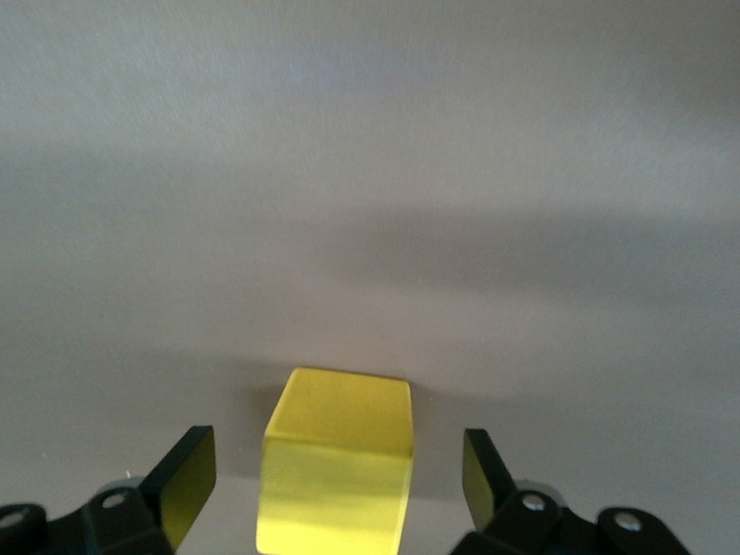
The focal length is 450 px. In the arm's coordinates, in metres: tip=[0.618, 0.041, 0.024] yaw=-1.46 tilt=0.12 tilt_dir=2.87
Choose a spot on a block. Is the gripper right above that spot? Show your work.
Block: at (338, 445)
Where the gripper would land: (343, 442)
Gap right in the picture ≈ 0.000 m
Gap up in the picture ≈ 0.009 m
Picture right, in the arm's axes = (cos(yaw), sin(yaw)) = (cos(-1.46), sin(-1.46)) = (0.111, -0.994)
Picture up, in the arm's axes = (-sin(yaw), cos(yaw)) = (0.994, 0.111)
Move = gap right * picture right + gap up * picture up = 0.000 * (0.111, -0.994) + 0.009 * (0.994, 0.111) = (0.009, 0.001) m
New position = tip + move = (0.618, 0.041) + (0.009, 0.001) = (0.627, 0.042) m
Distance to move = sqrt(0.009^2 + 0.001^2) = 0.009 m
Lined up (within 0.02 m)? 0.009 < 0.02, so yes
